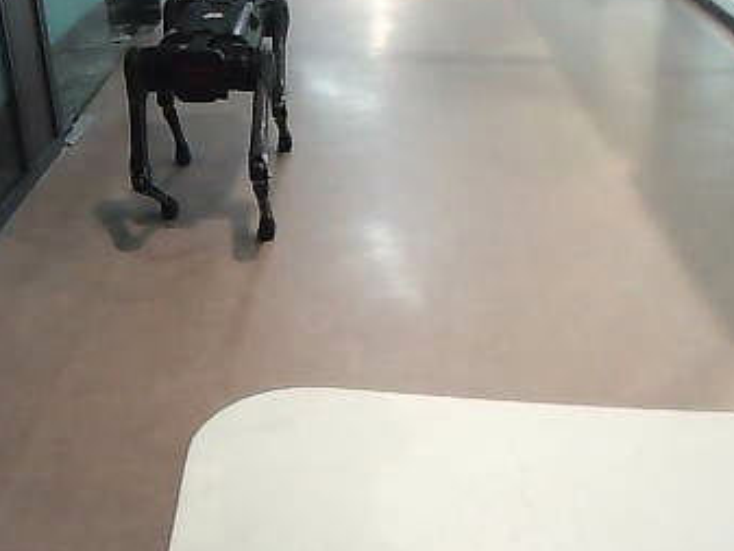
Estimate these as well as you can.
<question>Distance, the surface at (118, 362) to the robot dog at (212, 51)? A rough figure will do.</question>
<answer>0.6 metres.</answer>
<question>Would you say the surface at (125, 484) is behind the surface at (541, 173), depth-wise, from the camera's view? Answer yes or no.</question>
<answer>No.</answer>
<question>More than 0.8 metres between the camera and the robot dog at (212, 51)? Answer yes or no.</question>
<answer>Yes.</answer>
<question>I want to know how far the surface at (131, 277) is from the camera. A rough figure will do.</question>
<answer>2.0 metres.</answer>
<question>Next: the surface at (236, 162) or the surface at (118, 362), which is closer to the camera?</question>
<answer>The surface at (118, 362).</answer>
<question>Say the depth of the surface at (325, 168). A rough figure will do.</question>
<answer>2.4 metres.</answer>
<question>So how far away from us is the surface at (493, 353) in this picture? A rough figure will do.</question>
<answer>1.7 metres.</answer>
